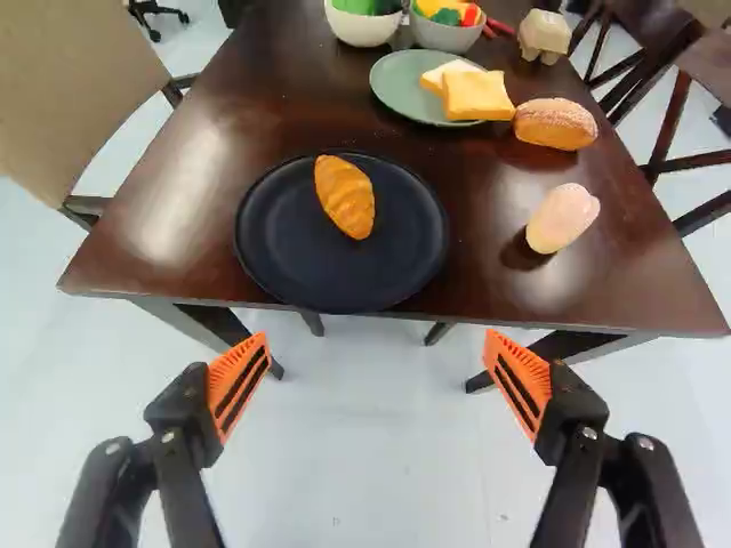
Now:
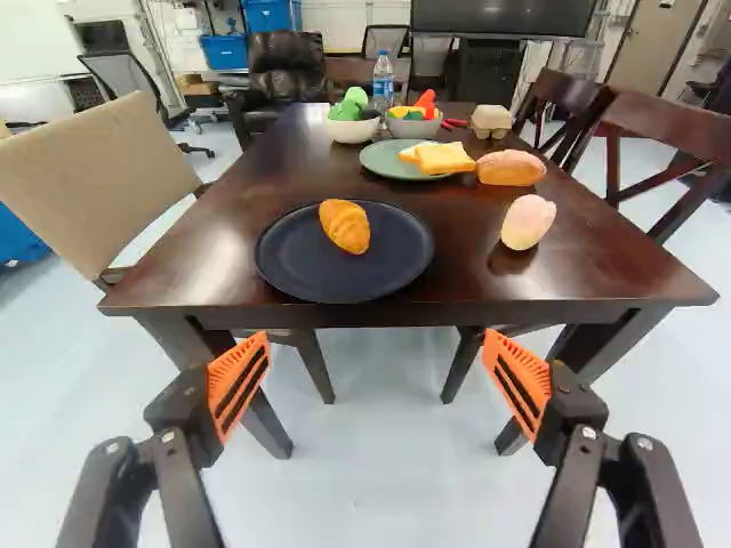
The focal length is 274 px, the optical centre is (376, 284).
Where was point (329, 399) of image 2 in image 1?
[318, 331]
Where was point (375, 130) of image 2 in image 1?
[394, 28]
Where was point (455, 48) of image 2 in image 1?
out of view
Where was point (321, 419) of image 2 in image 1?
[309, 349]
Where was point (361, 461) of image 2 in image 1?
[345, 389]
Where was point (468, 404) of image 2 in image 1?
[448, 347]
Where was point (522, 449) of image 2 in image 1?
[488, 391]
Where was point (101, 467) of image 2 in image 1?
on the gripper
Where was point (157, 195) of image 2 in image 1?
[115, 100]
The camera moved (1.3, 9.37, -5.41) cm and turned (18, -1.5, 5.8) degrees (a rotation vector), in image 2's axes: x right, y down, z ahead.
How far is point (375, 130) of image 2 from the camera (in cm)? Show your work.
Same point in image 1: (394, 28)
Lens distortion: small
Without the rotation = (394, 28) rotated by (-18, 1.5, -5.8) degrees = (380, 155)
Disparity in y = 155 - 130 = 25 px
Pixels from centre = 155 - 284 = -129 px
Depth = (focal length * move down - pixels from centre * move ahead) / disparity = (274 * 9.37 - (-129) * (-5.41)) / 25 = (2567.38 - 697.89) / 25 = 1869.49 / 25 = 74.8 cm
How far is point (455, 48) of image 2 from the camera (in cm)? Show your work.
Same point in image 1: out of view, so can't triangulate
Depth by eye ~ 321.2 cm
